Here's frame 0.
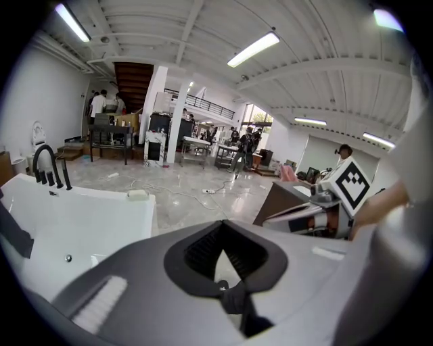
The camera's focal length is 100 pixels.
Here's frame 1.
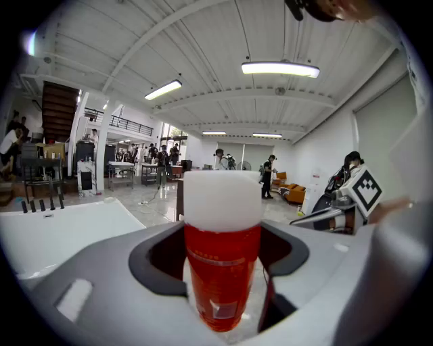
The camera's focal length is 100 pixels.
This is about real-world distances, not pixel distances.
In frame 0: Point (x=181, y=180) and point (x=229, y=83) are 3.13 m apart.
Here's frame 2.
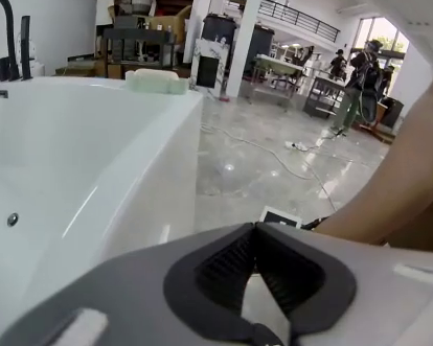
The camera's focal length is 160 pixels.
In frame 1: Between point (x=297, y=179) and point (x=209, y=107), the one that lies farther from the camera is point (x=297, y=179).
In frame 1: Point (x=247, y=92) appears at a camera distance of 1.90 m.
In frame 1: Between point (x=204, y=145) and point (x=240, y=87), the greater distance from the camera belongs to point (x=204, y=145).
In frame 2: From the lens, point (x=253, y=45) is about 2.08 m away.
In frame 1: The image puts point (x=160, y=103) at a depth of 2.78 m.
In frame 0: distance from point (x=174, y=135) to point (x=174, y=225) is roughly 2.26 m
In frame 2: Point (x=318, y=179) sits 1.05 m from the camera.
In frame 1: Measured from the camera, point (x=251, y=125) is 3.76 m away.
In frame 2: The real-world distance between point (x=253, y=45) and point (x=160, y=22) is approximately 1.57 m.
